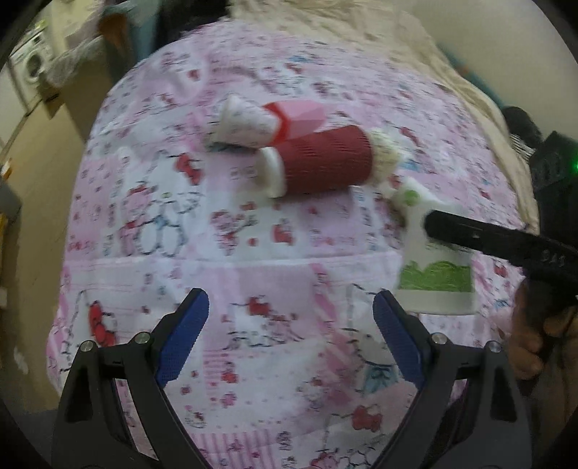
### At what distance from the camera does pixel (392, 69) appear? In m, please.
Approximately 0.598 m.

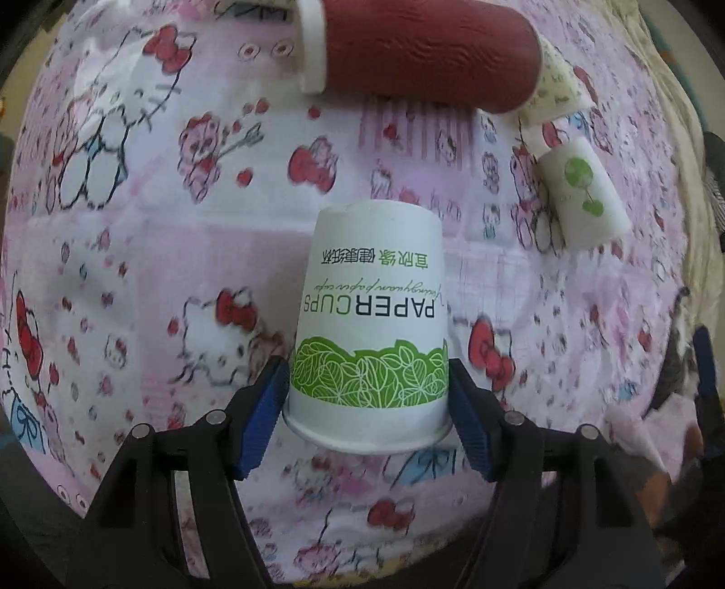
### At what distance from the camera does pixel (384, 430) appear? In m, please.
Approximately 0.076 m.

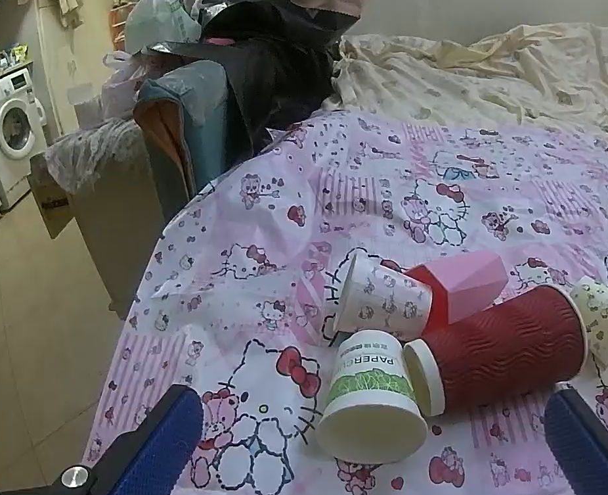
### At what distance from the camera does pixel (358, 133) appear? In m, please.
Approximately 0.702 m.

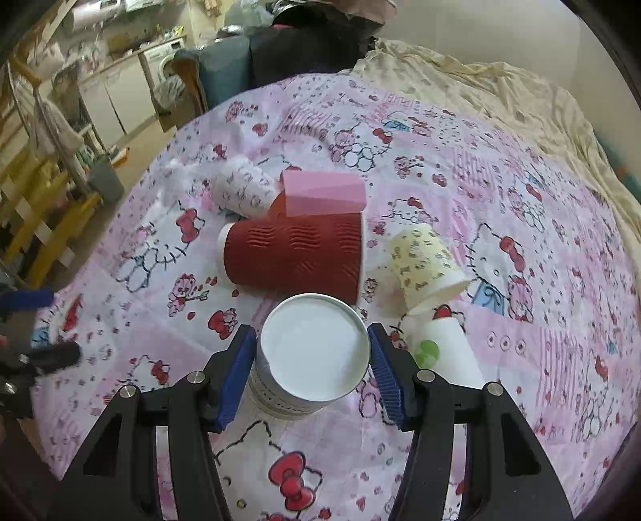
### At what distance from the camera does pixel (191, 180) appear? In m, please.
Approximately 0.320 m.

